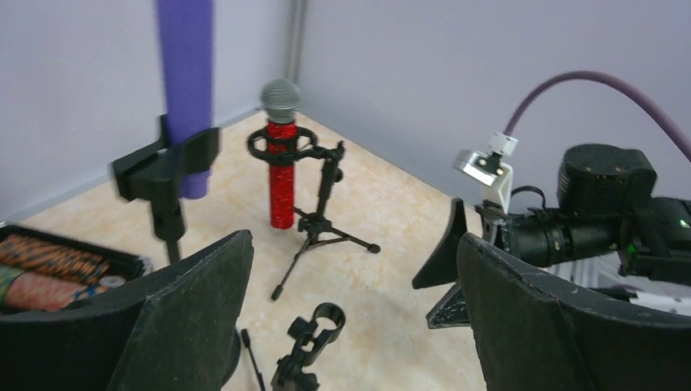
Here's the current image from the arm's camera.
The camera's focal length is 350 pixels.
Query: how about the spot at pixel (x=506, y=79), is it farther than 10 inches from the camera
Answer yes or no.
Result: yes
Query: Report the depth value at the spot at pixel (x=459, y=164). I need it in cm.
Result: 36.9
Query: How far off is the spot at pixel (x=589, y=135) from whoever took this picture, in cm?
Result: 63.0
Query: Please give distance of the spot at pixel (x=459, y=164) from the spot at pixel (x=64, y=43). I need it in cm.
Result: 54.5
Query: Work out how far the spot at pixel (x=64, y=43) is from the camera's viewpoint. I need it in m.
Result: 0.476
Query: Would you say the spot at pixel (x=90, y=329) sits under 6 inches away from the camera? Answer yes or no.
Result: yes
